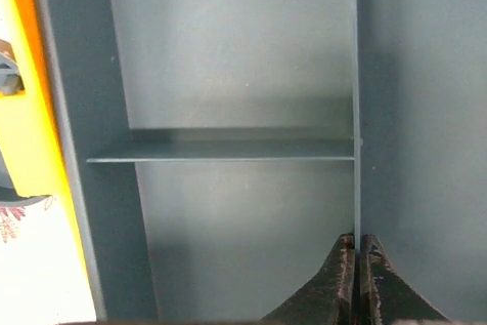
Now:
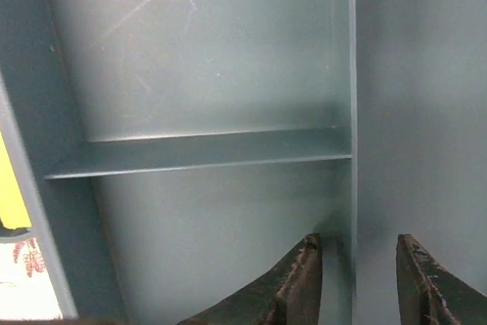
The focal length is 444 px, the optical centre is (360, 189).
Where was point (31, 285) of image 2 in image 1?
[6, 251]
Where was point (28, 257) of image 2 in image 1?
[2, 225]
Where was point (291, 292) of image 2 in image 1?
on the gripper
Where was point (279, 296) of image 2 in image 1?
on the gripper
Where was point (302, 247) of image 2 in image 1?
on the gripper
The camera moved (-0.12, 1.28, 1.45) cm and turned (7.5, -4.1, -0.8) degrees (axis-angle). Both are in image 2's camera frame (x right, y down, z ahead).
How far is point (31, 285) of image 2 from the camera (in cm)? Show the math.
In image 1: (6, 251)
Lens distortion: too large to triangulate
Depth by eye ≈ 23.8 cm
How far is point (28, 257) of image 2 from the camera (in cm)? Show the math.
In image 1: (2, 225)
Lens distortion: too large to triangulate
Depth by eye ≈ 23.2 cm
